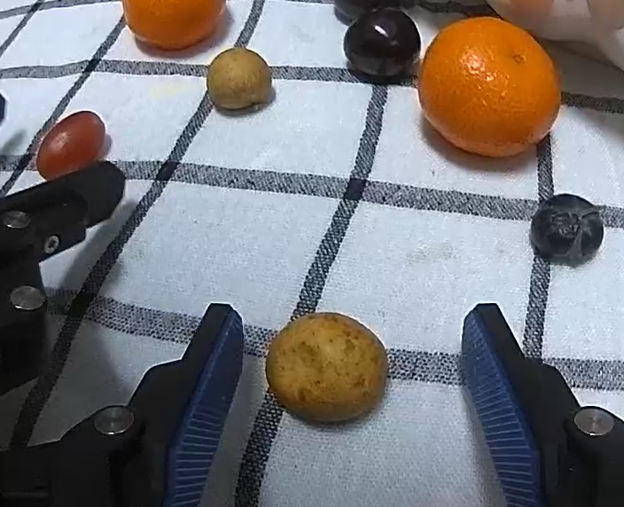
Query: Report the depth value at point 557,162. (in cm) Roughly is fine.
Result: That's 17 cm.
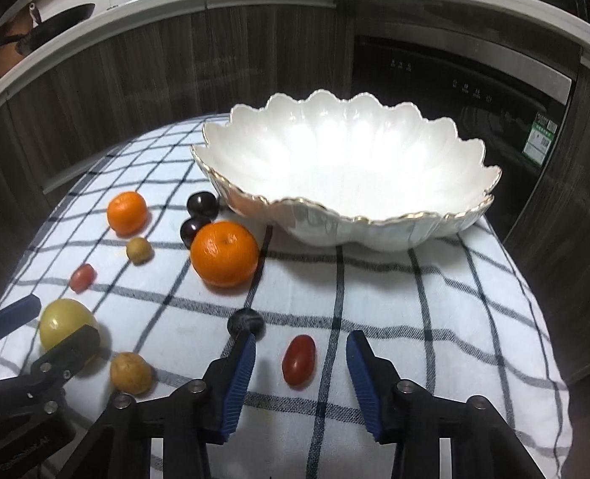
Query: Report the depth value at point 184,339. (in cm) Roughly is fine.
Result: That's 15 cm.
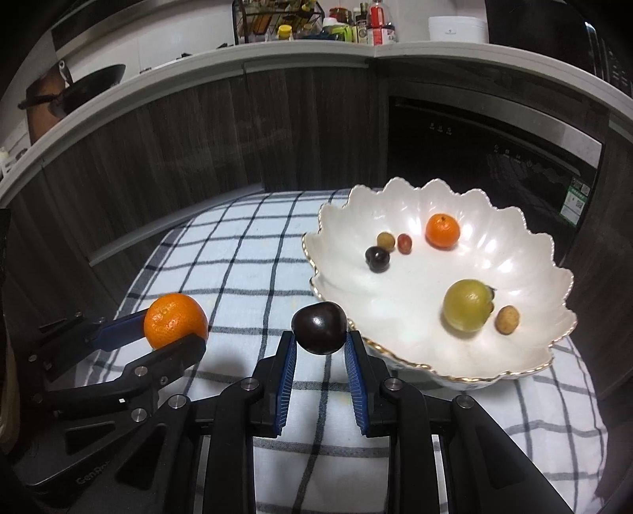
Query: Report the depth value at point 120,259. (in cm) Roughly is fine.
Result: That's 53 cm.
